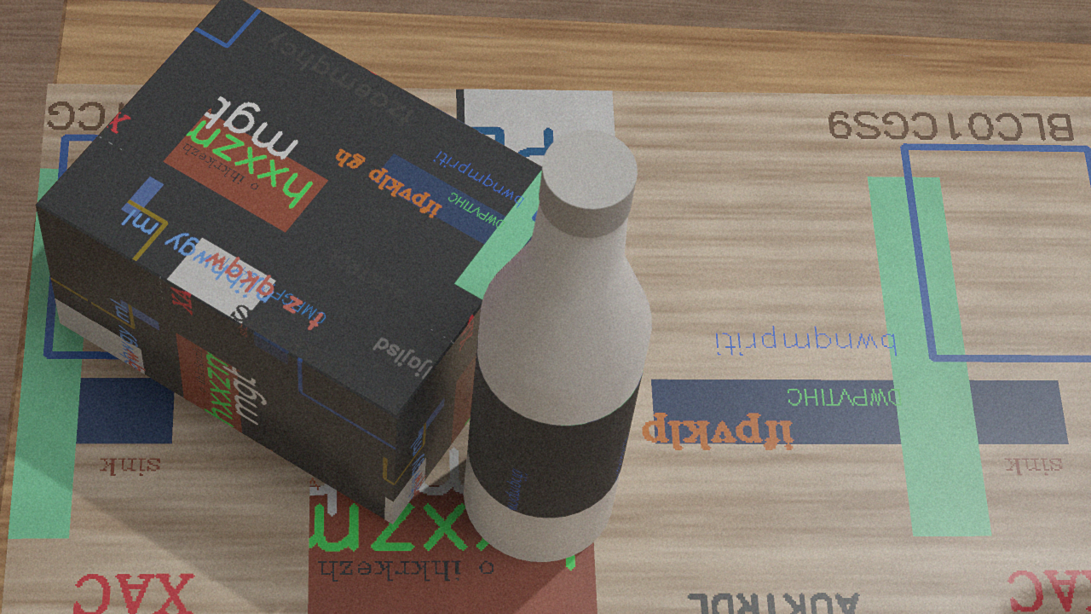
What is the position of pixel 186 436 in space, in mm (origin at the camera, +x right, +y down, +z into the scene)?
(-143, 52, 939)

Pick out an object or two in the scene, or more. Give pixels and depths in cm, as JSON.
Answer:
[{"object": "bottle", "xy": [559, 361], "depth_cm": 79.5}]

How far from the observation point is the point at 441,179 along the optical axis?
902 millimetres

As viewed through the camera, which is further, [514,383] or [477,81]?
[477,81]

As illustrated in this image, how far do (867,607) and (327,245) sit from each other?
0.834 ft

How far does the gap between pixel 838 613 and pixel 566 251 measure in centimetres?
24.0

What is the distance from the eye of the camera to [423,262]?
2.896 feet

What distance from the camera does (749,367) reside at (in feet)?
3.196

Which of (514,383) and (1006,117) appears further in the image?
(1006,117)

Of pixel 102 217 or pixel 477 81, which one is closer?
pixel 102 217

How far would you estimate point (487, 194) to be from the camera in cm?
90.0

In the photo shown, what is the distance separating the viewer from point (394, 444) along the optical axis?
86.7cm

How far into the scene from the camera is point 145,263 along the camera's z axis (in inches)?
34.40

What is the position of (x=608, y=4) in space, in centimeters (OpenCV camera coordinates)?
(5.6, -26.8, 208.5)

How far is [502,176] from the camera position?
35.63 inches

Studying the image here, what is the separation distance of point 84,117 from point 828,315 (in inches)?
12.98

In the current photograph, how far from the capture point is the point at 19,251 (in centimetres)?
191.2

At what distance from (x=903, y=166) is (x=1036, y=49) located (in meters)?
0.095
